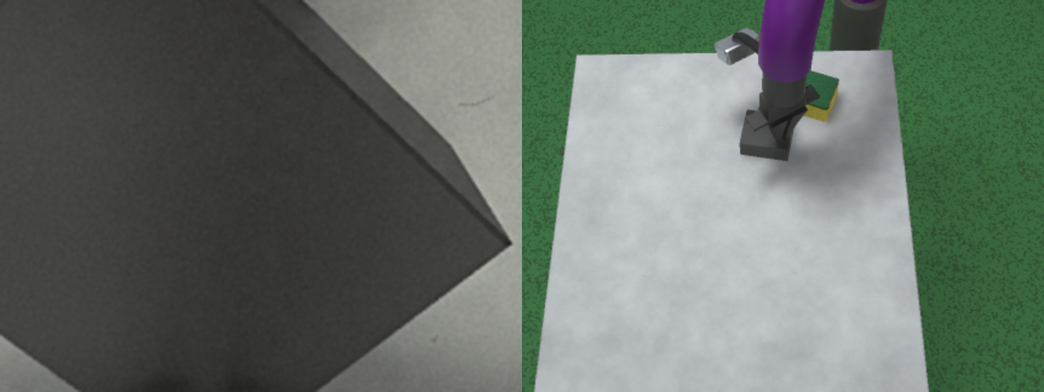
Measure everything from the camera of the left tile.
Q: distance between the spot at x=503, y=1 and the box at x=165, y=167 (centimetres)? approx. 6.3 centimetres
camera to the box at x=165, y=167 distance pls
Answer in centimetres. approx. 12.0 centimetres
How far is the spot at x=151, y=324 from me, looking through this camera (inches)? approx. 5.2 inches
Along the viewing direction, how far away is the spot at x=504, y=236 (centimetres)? approx. 13.0 centimetres
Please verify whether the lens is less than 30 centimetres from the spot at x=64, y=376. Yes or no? yes
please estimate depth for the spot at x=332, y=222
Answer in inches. approx. 5.0 inches
